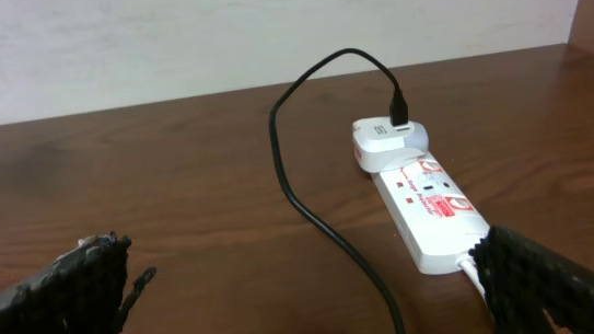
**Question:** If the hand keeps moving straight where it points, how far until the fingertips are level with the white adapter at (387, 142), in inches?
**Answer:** 9.2 inches.

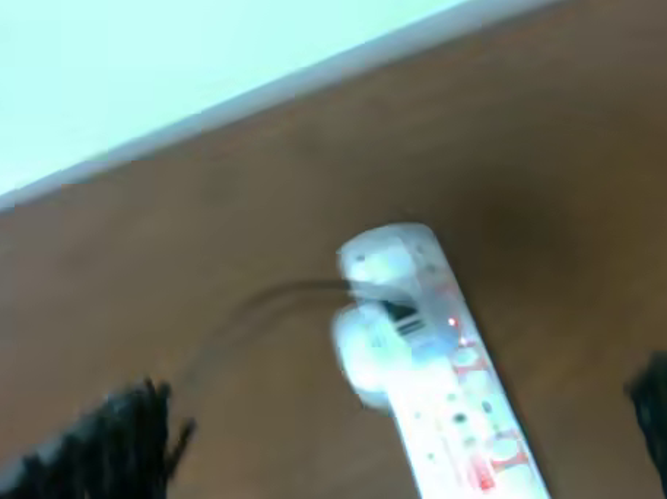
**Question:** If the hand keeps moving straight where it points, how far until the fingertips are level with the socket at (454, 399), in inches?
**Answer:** 5.6 inches.

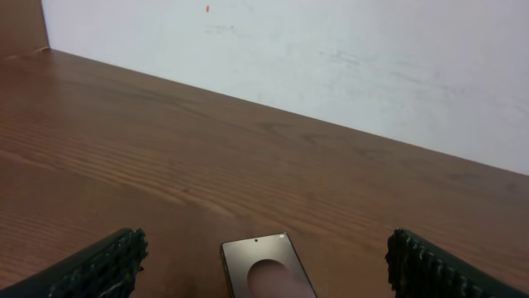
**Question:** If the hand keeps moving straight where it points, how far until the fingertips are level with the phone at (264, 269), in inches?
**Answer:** 4.4 inches.

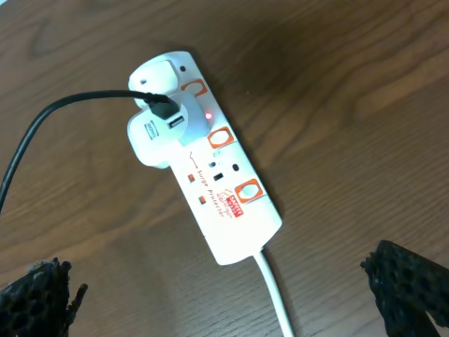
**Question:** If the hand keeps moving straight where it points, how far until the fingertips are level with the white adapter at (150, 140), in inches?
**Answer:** 6.5 inches.

